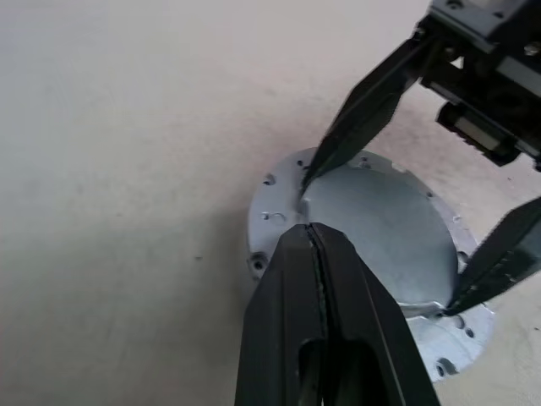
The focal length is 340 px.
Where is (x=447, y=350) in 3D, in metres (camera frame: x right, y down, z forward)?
(0.056, 0.046, 0.105)

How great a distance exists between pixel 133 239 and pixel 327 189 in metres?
0.084

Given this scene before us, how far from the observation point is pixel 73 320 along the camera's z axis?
0.384 ft

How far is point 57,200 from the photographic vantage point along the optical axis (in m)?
0.143

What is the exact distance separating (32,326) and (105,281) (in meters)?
0.026

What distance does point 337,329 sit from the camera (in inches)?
2.25

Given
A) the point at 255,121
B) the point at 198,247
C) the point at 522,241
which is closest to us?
the point at 522,241

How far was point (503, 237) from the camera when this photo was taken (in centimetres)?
11.1

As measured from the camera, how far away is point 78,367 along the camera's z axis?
0.109 metres

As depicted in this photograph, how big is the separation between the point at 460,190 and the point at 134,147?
20.1 cm

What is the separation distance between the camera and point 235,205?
0.537 ft

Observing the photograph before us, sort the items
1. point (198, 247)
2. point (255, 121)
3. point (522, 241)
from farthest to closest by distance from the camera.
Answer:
1. point (255, 121)
2. point (198, 247)
3. point (522, 241)

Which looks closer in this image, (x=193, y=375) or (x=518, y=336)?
(x=193, y=375)

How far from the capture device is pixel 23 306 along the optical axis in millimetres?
116

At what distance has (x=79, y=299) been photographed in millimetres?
122

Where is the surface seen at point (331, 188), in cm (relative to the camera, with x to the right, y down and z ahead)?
(2.3, -0.7, 13.1)

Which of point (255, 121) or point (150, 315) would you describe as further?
point (255, 121)

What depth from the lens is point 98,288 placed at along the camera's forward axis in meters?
0.126

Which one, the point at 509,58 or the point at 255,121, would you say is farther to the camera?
the point at 255,121

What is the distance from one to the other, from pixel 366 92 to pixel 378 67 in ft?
0.052

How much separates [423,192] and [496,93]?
0.046 metres

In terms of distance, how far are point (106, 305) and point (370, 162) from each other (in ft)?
0.403

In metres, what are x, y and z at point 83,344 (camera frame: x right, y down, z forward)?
(-0.066, 0.048, 0.113)
